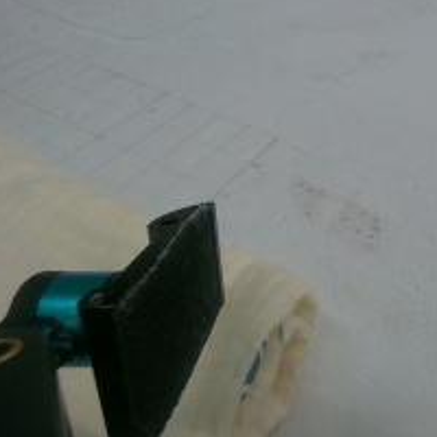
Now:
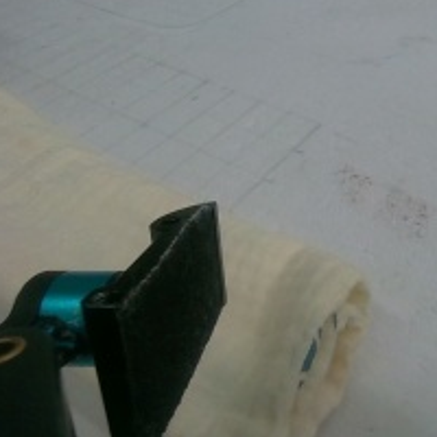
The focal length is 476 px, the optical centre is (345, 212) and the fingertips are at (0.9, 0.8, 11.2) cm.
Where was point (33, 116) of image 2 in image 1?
out of view
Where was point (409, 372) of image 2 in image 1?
[356, 383]
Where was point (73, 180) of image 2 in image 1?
[21, 193]
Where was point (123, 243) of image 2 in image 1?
[72, 257]
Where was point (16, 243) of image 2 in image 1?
out of view
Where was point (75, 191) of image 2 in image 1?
[23, 204]
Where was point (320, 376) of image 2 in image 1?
[265, 389]
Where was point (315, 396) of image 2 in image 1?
[260, 408]
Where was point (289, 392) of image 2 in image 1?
[232, 404]
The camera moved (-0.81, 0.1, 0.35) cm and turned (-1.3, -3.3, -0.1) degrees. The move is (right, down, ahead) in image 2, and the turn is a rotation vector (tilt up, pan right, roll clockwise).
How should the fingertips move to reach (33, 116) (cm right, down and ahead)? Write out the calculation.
Same point in image 1: out of view, so can't triangulate
Estimated depth ≈ 22.0 cm
Right of the camera ≈ -14.6 cm
Down from the camera ≈ -4.5 cm
From the fingertips = (right, down, depth) − fingertips = (-14.6, -4.5, 22.0) − (0.9, 0.8, 11.2) = (-15.5, -5.3, 10.8) cm
Is that point where the fingertips would close? no
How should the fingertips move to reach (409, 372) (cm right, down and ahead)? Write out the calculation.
Same point in image 1: (356, 383)
Lens distortion: small
With the camera's turn undone = (356, 383) rotated by (1.3, 3.3, 0.1) degrees = (383, 371)
Shift in x = 383 − 409 = -26 px
Pixels from centre = 383 − 345 = 38 px
Depth = (focal length × move right − pixels from centre × move ahead) ÷ shift = (476 × (-0.81) − 38 × 0.35) ÷ (-26) = (-385.56 − 13.3) ÷ (-26) = -398.86 ÷ (-26) = 15.3 cm
Right of the camera = (x − centre x) × depth ÷ focal length = (409 − 345) × 15.3 ÷ 476 = 2.1 cm
Down from the camera = (y − centre y) × depth ÷ focal length = (372 − 212) × 15.3 ÷ 476 = 5.1 cm
From the fingertips = (right, down, depth) − fingertips = (2.1, 5.1, 15.3) − (0.9, 0.8, 11.2) = (1.2, 4.3, 4.1) cm
Is that point where the fingertips would close? no
